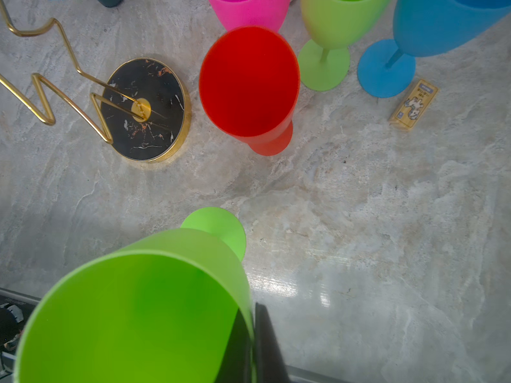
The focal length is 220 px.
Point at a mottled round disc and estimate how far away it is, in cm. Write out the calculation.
Position in the image: (149, 140)
Opposite edges: (131, 60), (162, 159)
Span in pixels = √((162 − 131)² + (159 − 60)²) = 104 px
Physical span ≈ 15.9 cm
Depth = focal length × physical span / span in pixels = 220 × 15.9 / 104 = 33.6 cm
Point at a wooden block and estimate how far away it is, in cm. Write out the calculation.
Position in the image: (409, 112)
Opposite edges: (404, 98), (423, 112)
Span in pixels = √((423 − 404)² + (112 − 98)²) = 24 px
Physical span ≈ 3.0 cm
Depth = focal length × physical span / span in pixels = 220 × 3.0 / 24 = 27.5 cm
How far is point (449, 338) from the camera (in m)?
0.31
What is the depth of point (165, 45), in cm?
36.0
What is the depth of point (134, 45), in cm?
36.9
